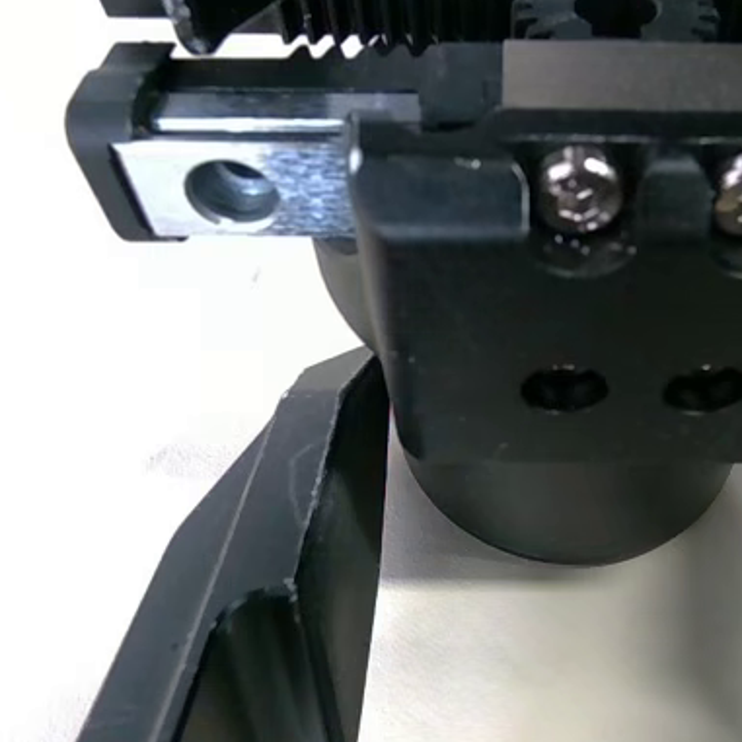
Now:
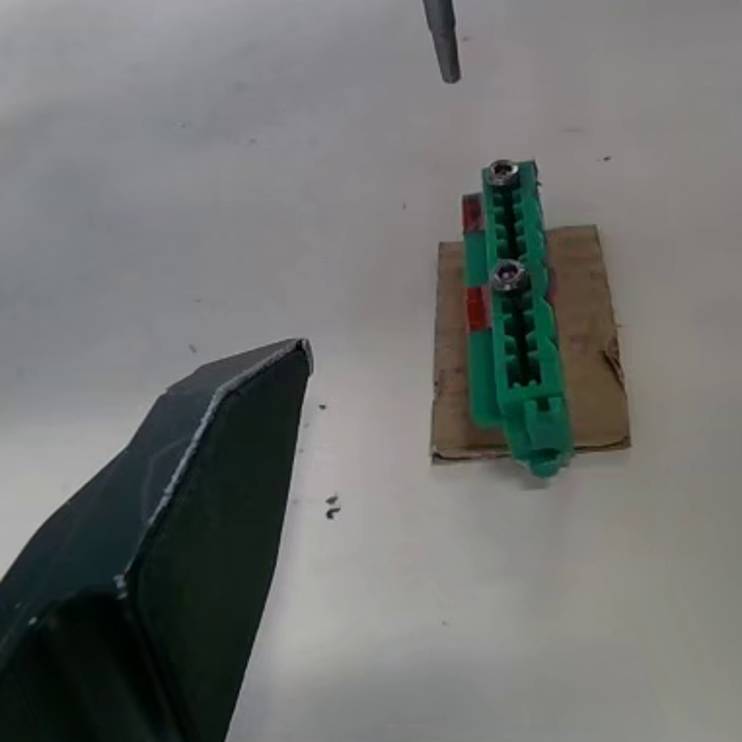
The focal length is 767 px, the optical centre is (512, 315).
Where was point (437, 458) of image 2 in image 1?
out of view
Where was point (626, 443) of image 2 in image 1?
out of view
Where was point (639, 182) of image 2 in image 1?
out of view
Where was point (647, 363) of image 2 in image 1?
out of view
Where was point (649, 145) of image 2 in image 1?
out of view
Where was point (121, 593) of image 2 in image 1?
on the gripper
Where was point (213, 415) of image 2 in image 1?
on the gripper
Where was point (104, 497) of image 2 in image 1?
on the gripper
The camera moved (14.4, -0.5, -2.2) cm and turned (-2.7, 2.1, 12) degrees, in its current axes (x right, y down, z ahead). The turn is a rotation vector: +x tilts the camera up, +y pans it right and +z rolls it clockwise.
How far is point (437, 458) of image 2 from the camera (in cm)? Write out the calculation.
Match in image 1: out of view, so can't triangulate
Depth by eye ≈ 11.1 cm
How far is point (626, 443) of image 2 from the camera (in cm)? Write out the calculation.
Match in image 1: out of view, so can't triangulate
Depth by eye ≈ 10.9 cm
